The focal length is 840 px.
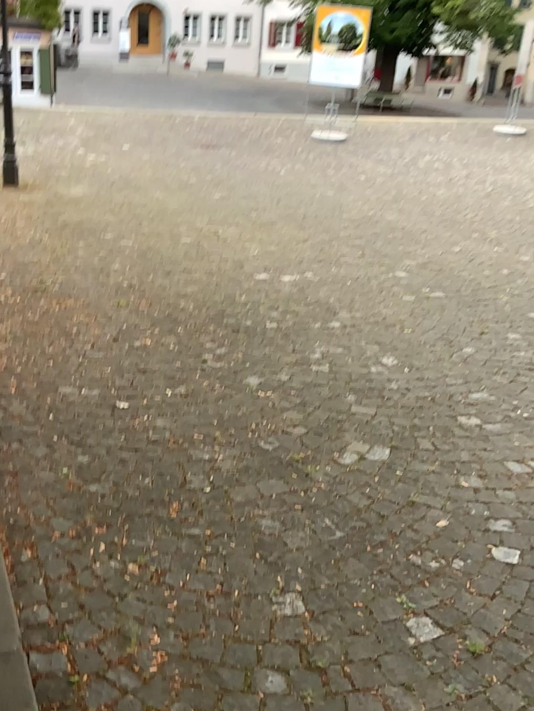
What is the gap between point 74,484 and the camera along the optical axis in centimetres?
317

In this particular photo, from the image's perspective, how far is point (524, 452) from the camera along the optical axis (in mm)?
3627

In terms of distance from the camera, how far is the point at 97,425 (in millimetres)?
3631

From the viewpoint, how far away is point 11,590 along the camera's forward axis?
8.23 feet

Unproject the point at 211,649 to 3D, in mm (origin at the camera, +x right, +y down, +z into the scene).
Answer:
(-160, 827, 2418)

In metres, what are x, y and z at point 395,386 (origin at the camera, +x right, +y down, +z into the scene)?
(0.64, 0.15, 4.26)

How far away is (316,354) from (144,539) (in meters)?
1.95

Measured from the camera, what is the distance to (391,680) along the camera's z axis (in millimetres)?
2355

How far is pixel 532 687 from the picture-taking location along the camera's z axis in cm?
237

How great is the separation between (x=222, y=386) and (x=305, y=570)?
146 centimetres

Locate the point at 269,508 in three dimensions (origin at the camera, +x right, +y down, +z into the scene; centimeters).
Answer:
(1, 56, 311)

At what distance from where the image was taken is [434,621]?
258 centimetres

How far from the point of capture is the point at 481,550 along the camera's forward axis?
2.93m

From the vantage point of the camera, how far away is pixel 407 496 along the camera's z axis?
3255 mm
